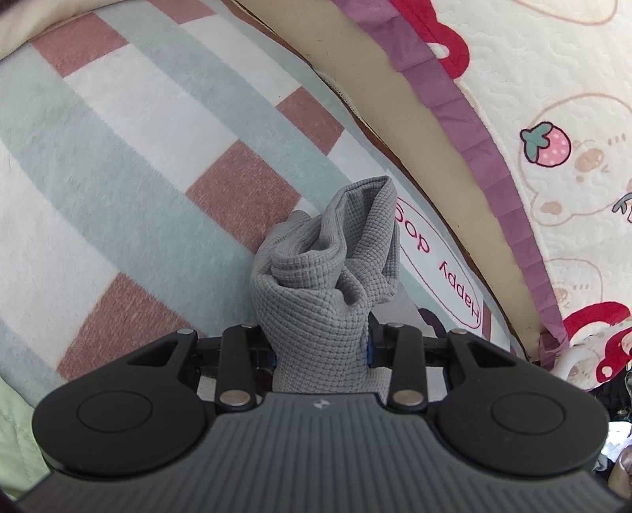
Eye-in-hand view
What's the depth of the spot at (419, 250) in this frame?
~33.8 cm.

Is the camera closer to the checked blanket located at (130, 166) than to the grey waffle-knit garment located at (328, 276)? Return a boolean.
False

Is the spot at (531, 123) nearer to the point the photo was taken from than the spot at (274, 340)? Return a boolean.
False

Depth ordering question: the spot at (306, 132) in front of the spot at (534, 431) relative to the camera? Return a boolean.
False

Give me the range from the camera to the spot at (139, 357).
~7.4 cm.

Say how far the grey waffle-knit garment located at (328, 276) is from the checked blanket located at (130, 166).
~13.7 cm.

